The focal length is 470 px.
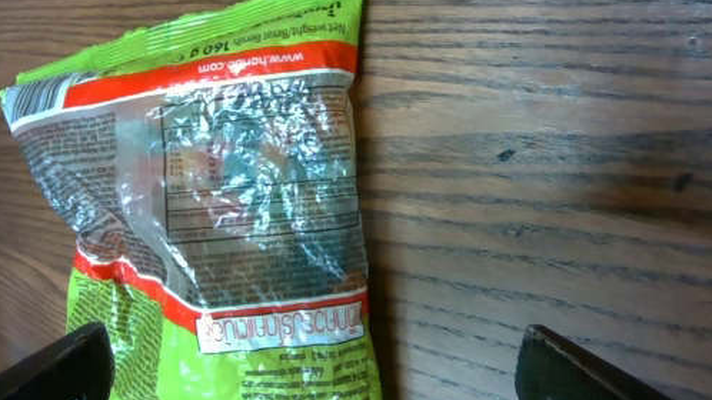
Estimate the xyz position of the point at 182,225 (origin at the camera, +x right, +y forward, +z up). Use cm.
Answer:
(-5.1, 13.1, -0.7)

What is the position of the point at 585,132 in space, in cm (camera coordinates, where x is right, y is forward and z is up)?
(5.7, 12.2, 1.7)

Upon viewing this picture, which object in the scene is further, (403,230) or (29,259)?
(29,259)

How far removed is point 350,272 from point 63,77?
0.12m

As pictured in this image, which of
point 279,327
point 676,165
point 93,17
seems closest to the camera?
point 676,165

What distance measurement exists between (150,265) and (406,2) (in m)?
0.12

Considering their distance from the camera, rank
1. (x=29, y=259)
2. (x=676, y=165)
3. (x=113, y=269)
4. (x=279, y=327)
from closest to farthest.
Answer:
(x=676, y=165)
(x=279, y=327)
(x=113, y=269)
(x=29, y=259)

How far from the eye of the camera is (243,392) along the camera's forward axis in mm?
144

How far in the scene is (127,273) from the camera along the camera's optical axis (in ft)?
0.55

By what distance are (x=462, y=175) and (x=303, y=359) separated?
0.237 ft

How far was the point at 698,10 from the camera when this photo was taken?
0.11 meters

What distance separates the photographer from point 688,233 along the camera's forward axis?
117mm

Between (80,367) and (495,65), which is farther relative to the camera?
(495,65)

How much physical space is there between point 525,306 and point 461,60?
7.2 cm

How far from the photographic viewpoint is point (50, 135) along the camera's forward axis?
141mm

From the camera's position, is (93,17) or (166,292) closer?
(166,292)

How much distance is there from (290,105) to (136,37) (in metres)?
0.07

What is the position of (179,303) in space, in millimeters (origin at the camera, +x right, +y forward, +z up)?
(-54, 138, -31)

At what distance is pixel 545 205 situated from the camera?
130 millimetres

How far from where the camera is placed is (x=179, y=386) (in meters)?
0.15

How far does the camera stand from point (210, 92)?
0.427 ft

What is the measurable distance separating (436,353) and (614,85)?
93 millimetres

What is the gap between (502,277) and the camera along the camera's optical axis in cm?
13.9
